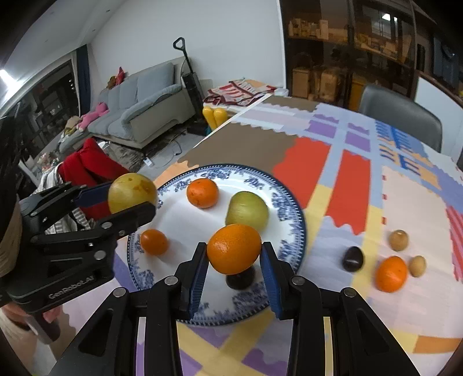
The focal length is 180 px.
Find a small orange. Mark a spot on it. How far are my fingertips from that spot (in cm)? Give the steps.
Where the fingertips would meet: at (235, 248), depth ≈ 12.9 cm
Small orange: at (201, 191), depth ≈ 20.8 cm
Forward = object depth − fingertip depth = 20.8 − 12.9 = 7.9 cm
Right of the fingertips ≈ -3.9 cm
Down from the fingertips ≈ -4.6 cm
Straight-line distance = √(forward² + right² + down²) = √(7.9² + (-3.9)² + (-4.6)²) = 9.9 cm
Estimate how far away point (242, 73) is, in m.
1.33
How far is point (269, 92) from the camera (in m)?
1.11
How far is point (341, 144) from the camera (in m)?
0.29
